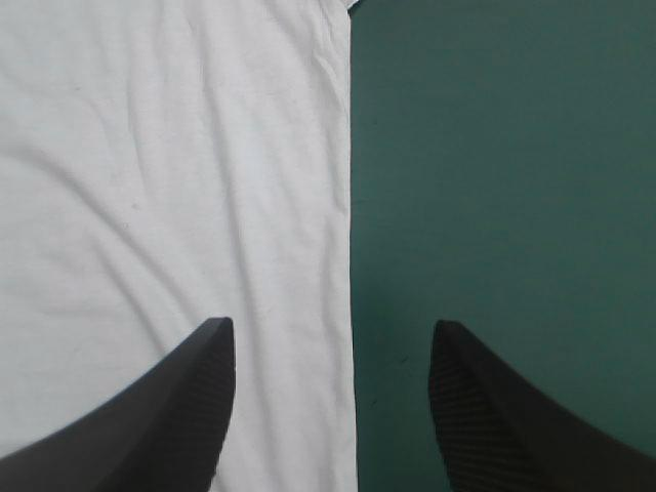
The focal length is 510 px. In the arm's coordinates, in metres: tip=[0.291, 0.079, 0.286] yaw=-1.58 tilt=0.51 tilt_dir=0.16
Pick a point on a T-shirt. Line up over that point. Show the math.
T-shirt: pixel (174, 130)
Spot straight below the gripper: (356, 317)
Offset right in the image ≈ -0.122 m
Offset up in the image ≈ 0.121 m
Image right, in the arm's axes = (cos(yaw), sin(yaw)) = (cos(-1.58), sin(-1.58)) = (-0.009, -1.000)
Image up, in the arm's axes = (-sin(yaw), cos(yaw)) = (1.000, -0.009)
Move = offset right * image right + offset up * image up = -0.122 * (-0.009, -1.000) + 0.121 * (1.000, -0.009) = (0.122, 0.121) m
Target = tip + move = (0.291, 0.079) + (0.122, 0.121) = (0.413, 0.200) m
Length of the move = sqrt(0.122^2 + 0.121^2) = 0.172 m
Lined up before the move (within 0.02 m)? 0.172 >= 0.02, so no
